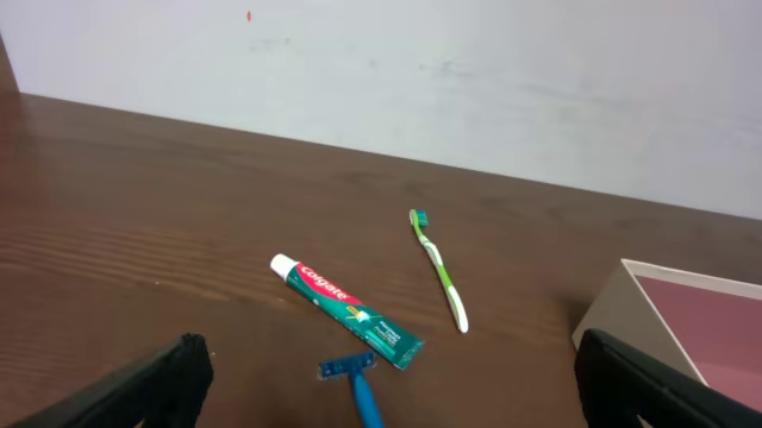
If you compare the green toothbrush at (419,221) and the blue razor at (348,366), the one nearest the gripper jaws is the blue razor.
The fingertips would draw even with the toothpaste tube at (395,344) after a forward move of 14.8 cm.
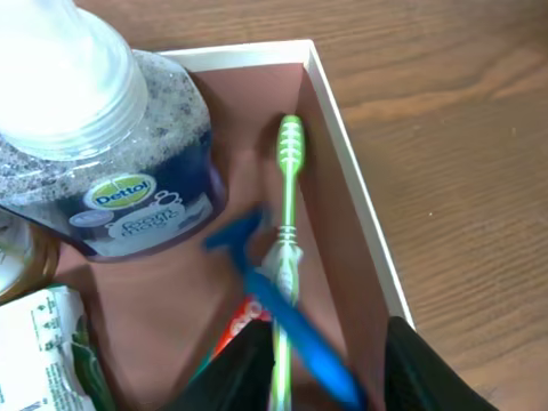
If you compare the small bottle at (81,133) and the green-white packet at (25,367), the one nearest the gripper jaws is the small bottle.
